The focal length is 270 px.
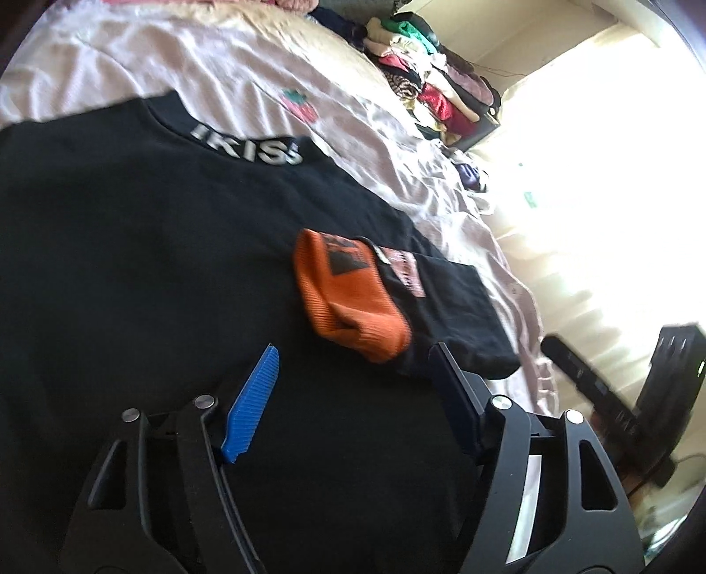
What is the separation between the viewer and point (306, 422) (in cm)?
11.7

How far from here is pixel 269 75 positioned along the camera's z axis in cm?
25.3

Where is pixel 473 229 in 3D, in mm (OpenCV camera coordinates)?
(210, -89, 435)

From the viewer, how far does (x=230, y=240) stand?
5.25 inches

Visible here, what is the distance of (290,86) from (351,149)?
0.124m

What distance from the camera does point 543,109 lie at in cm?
121.9

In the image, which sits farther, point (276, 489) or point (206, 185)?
point (206, 185)

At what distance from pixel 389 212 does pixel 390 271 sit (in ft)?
0.280

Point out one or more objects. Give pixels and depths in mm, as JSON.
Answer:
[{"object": "orange sock", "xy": [349, 296], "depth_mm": 162}]

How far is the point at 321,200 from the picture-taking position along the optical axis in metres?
0.200

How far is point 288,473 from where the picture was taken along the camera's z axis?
9.7cm

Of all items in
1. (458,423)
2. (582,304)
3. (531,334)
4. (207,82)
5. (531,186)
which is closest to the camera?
(458,423)

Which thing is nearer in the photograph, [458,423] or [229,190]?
[458,423]

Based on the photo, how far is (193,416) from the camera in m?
0.060

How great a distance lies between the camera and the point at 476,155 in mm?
1515

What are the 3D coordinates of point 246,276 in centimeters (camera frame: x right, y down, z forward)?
(-5.4, -0.3, 13.1)

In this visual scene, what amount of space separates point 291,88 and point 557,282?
161.1cm

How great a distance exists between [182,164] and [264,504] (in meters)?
0.181
